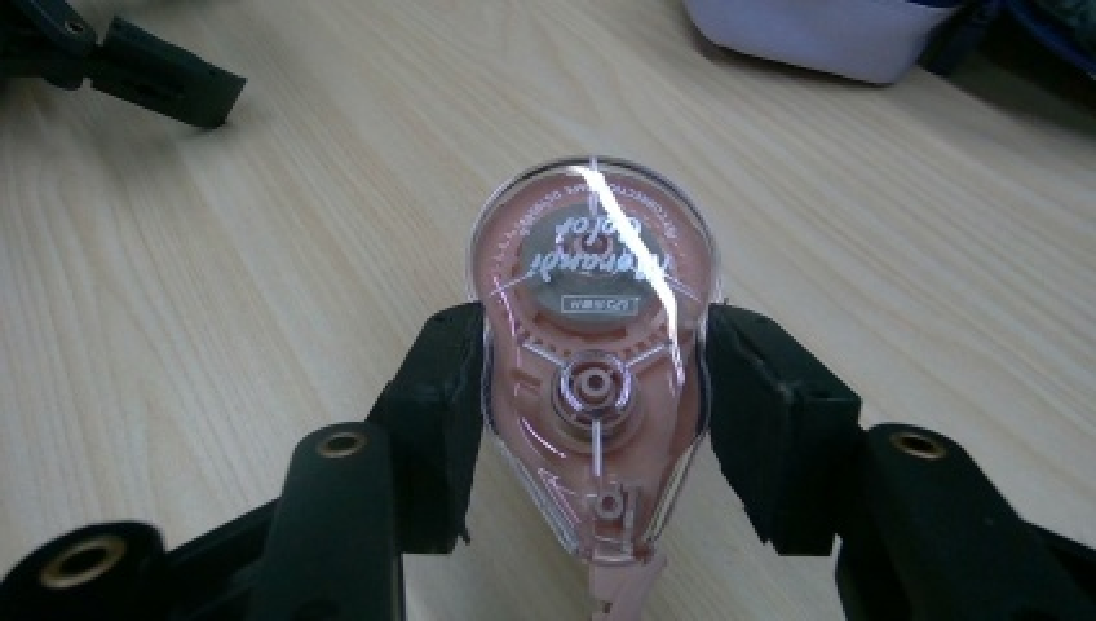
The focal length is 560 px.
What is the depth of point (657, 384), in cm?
8.7
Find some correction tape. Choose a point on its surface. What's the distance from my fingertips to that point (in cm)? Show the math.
Where the fingertips would meet: pixel (591, 342), depth ≈ 11.2 cm
Correction tape: pixel (590, 252), depth ≈ 9.4 cm
Forward = object depth - fingertip depth = 9.4 - 11.2 = -1.8 cm
Right of the fingertips ≈ -0.2 cm
Down from the fingertips ≈ -1.6 cm
Straight-line distance = sqrt(forward^2 + right^2 + down^2) = sqrt((-1.8)^2 + (-0.2)^2 + (-1.6)^2) = 2.4 cm
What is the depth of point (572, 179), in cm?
10.4
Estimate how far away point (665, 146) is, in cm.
20.8
